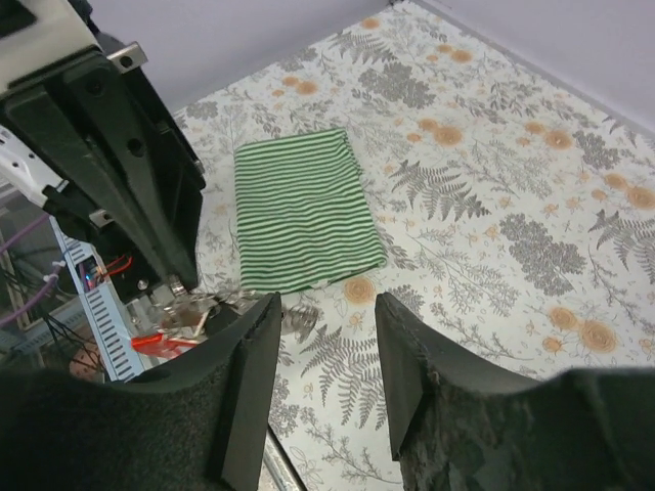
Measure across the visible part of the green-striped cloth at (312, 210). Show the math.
Physical size ~ 18.9 cm
Edges: (237, 223), (366, 201)
Size in the image = sqrt((366 - 237)**2 + (223 - 201)**2) = 131 px
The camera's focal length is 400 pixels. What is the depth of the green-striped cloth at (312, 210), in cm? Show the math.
Depth = focal length * physical size / size in the image = 400 * 18.9 / 131 = 57.7 cm
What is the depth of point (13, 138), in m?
0.420
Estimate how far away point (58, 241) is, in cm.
61.1
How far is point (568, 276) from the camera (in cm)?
51.0
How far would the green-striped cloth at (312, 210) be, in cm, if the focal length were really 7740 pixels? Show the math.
Depth = focal length * physical size / size in the image = 7740 * 18.9 / 131 = 1116.7 cm
